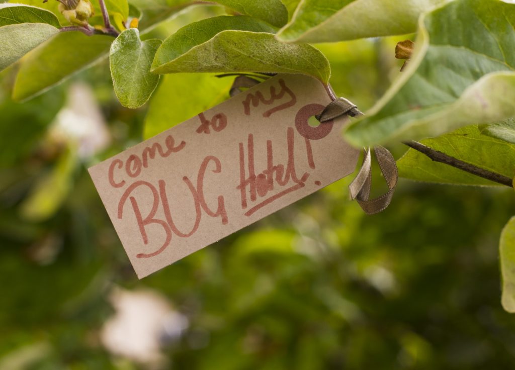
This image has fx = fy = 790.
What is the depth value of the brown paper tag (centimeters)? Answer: 33.3 cm
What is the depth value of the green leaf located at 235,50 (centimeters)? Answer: 29.8 cm
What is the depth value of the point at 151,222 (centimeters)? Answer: 33.4 cm
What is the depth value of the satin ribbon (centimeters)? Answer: 31.8 cm
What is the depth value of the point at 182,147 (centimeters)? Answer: 33.5 cm
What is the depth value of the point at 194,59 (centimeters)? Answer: 29.8 cm
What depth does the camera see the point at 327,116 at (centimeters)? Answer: 32.4 cm
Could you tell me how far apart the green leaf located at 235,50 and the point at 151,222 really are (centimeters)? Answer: 8.4 cm
